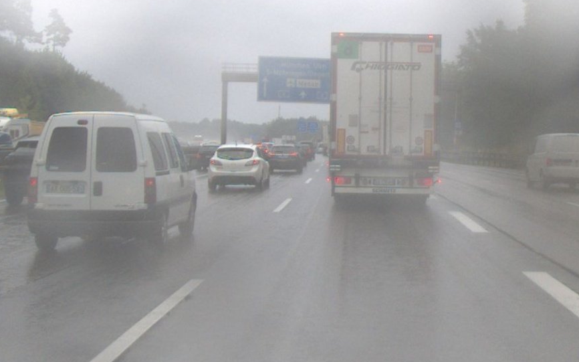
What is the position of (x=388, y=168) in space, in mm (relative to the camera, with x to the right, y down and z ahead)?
(2323, -263, 25135)

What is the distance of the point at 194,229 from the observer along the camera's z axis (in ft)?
48.0

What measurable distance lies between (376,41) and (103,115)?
11496 millimetres

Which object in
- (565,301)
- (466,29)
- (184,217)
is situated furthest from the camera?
(466,29)

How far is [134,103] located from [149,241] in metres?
1.75

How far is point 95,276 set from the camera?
14584 millimetres

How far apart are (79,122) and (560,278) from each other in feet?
21.8

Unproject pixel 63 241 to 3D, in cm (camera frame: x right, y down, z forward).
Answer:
(-294, 76, 1457)

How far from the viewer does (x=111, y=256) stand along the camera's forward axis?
1469cm

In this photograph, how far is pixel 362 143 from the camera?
2510 centimetres

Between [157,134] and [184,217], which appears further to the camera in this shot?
[184,217]

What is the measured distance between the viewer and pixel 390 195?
25096 millimetres

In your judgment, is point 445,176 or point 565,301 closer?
point 565,301

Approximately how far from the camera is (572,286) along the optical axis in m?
11.7

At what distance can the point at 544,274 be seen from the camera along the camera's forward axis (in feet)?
41.7

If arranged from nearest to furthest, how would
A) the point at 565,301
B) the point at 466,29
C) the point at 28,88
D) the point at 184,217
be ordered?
1. the point at 565,301
2. the point at 28,88
3. the point at 184,217
4. the point at 466,29

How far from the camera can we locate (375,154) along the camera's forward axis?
25.1 m

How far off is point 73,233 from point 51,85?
190cm

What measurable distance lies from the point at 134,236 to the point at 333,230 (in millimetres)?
10947

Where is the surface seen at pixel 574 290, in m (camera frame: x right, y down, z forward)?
(3.06, 1.12, 11.40)

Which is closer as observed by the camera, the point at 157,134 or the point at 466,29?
the point at 157,134

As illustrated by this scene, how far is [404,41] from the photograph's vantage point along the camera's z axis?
82.0 feet

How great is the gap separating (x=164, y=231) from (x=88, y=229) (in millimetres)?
1000
